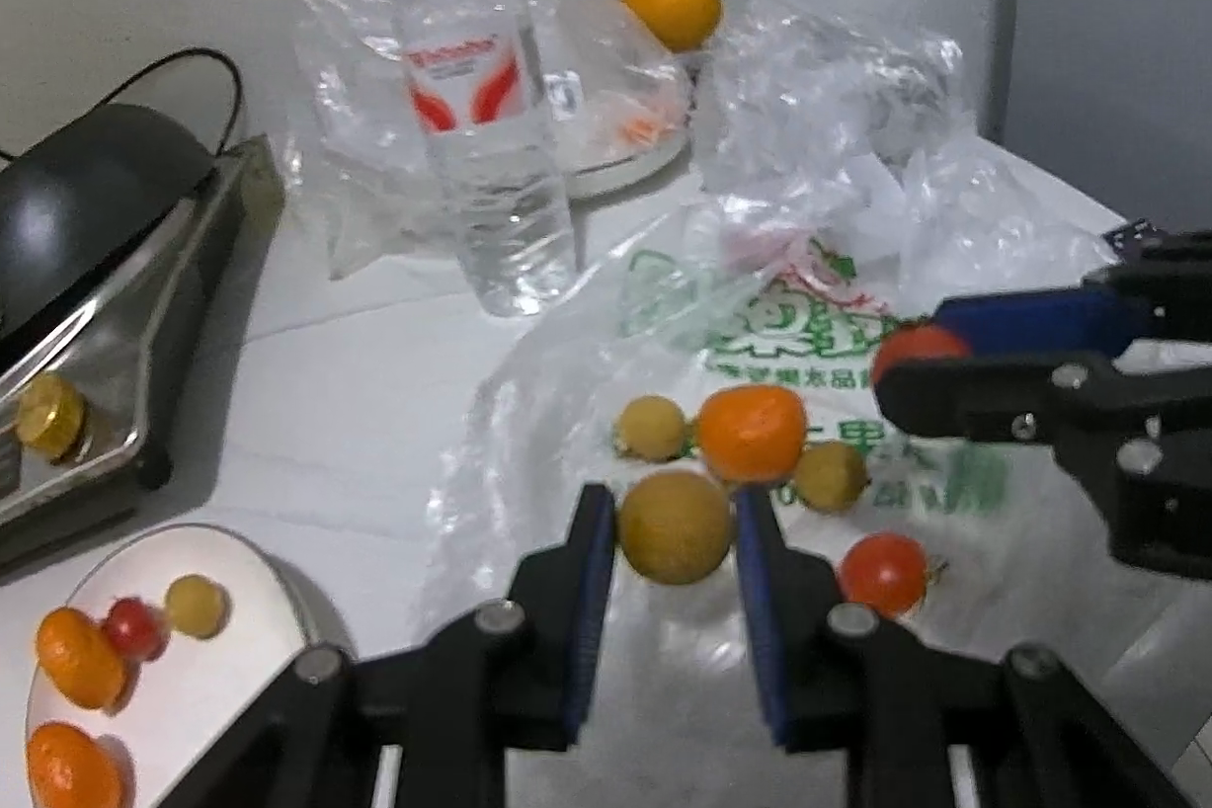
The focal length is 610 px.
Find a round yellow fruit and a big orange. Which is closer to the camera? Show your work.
Round yellow fruit: at (677, 525), depth ≈ 11.2 cm
Big orange: at (749, 427), depth ≈ 20.5 cm
Depths: 11.2 < 20.5
Closer to the camera: round yellow fruit
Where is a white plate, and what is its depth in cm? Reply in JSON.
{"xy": [221, 677], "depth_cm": 15.9}
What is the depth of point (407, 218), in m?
0.375
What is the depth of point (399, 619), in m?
0.189
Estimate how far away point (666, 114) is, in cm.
39.3
